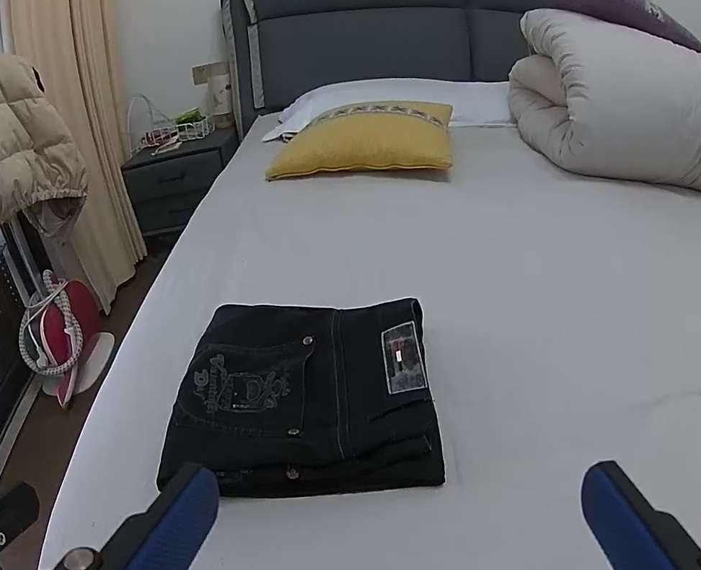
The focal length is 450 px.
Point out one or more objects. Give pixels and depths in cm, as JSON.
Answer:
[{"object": "rolled duvet", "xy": [635, 110], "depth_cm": 79.5}, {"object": "purple cushion", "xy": [614, 8], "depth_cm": 85.3}, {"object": "white pillow", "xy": [400, 91], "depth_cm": 154.2}, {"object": "yellow pillow", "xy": [366, 143], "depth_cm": 98.7}]

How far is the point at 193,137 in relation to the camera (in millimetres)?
1807

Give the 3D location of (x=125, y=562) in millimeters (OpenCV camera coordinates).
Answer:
(-48, 54, 68)

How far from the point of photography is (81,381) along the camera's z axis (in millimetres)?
1274

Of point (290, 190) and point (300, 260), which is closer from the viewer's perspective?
point (300, 260)

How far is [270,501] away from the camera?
1.126 feet

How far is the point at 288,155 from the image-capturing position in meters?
1.03

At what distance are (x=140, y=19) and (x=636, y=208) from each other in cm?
213.6

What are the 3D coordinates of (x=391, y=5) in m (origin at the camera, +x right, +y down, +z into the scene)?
(0.140, -1.215, 1.634)

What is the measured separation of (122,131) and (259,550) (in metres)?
1.99

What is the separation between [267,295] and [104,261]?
1.29 m

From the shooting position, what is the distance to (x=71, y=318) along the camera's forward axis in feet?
3.88

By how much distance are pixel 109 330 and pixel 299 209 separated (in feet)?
3.48

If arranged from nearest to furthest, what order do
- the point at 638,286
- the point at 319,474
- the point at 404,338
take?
the point at 319,474 → the point at 404,338 → the point at 638,286

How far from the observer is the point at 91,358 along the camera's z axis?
134.3 cm

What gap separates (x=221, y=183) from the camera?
1.09 meters

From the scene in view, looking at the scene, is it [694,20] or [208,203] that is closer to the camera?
[208,203]

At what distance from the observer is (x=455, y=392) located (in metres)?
0.43
